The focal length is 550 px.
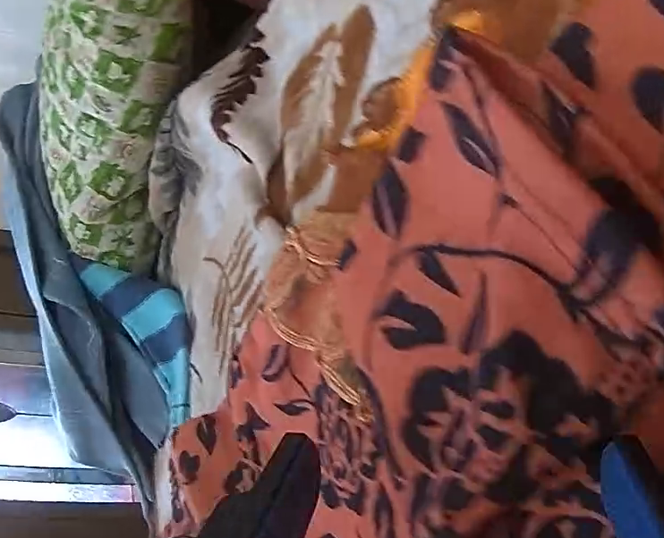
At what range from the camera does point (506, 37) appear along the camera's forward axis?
17.4cm

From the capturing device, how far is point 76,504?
966mm

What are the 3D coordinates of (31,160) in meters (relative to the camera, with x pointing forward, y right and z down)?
(0.628, -0.395, -0.140)

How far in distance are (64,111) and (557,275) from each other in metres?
0.541

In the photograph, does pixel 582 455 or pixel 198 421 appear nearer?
pixel 582 455

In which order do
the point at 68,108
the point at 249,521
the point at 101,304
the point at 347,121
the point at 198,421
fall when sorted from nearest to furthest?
the point at 249,521
the point at 347,121
the point at 198,421
the point at 68,108
the point at 101,304

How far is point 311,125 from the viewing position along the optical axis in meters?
0.337

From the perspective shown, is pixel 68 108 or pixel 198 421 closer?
pixel 198 421

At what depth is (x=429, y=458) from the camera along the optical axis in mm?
155

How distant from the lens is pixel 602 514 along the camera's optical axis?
0.114m

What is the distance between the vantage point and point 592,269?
11.0 cm

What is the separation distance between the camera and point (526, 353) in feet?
0.412

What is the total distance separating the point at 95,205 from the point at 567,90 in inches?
20.45

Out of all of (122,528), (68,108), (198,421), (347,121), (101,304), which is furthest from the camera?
(122,528)

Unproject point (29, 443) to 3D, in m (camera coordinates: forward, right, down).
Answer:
(0.993, -0.654, 0.344)

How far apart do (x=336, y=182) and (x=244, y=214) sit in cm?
18.6

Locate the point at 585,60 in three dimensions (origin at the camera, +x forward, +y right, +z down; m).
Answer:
(0.132, 0.067, -0.059)

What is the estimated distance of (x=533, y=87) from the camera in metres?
0.129

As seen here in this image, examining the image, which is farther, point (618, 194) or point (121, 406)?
point (121, 406)

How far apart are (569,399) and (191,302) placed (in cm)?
43.6

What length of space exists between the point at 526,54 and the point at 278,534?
0.159 meters

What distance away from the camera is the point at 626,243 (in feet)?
0.334

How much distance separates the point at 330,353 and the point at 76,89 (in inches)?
15.98
